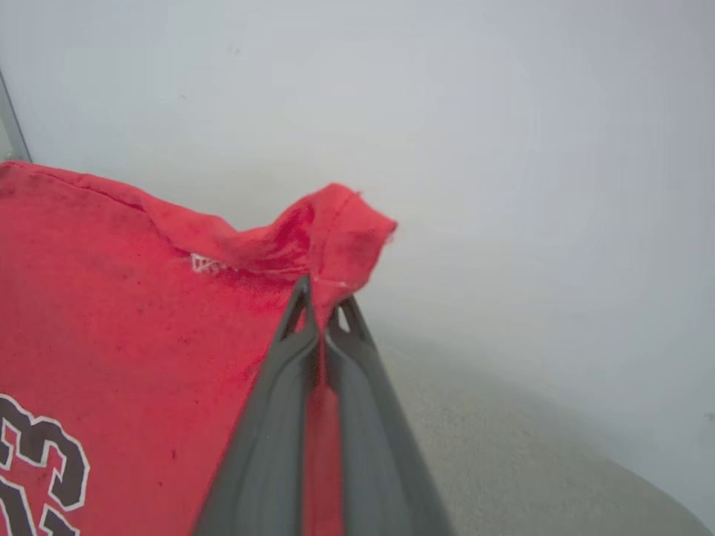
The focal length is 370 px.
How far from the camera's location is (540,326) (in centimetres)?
49.9

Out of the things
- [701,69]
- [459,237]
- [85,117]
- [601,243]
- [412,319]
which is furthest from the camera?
[85,117]

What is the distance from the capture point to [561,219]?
1.401 ft

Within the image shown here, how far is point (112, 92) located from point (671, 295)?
88.3 centimetres

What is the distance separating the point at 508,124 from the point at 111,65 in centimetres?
64.9

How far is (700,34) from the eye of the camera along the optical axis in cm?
31.1

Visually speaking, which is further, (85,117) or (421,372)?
(85,117)

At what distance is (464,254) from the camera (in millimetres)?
494

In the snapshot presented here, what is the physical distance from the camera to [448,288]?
1.733ft

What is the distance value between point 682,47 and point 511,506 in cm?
42.4

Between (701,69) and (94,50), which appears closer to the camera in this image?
(701,69)

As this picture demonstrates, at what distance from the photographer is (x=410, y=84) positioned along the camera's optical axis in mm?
420

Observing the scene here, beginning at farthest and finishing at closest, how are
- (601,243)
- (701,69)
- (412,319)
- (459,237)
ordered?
(412,319) > (459,237) > (601,243) > (701,69)

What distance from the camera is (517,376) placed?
55.1 cm

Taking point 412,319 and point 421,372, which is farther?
point 412,319

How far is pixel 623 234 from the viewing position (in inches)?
16.11

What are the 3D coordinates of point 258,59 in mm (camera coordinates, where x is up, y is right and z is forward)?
(283, -134, 475)

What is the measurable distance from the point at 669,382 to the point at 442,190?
14.07 inches

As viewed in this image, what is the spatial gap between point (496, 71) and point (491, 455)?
1.269 feet

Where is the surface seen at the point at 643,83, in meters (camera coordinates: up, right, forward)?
(0.166, 0.257, 0.341)

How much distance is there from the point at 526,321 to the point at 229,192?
0.50 meters

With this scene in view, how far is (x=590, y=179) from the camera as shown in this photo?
396mm

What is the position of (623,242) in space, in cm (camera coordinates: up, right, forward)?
(2.8, 28.3, 41.3)
